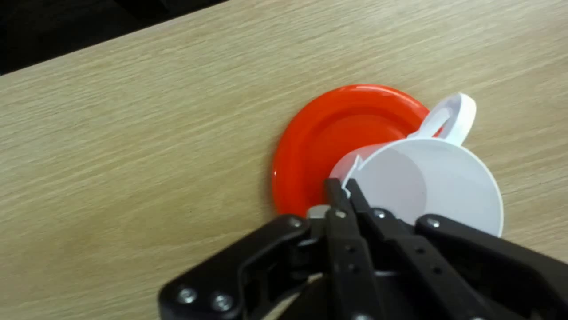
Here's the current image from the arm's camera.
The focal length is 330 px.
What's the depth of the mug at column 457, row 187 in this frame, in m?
0.177 m.
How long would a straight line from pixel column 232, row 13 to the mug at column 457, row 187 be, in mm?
183 mm.
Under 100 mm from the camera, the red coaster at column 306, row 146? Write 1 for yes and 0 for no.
0
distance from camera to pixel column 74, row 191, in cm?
24.0 cm.
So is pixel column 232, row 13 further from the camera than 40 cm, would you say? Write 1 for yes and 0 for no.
0
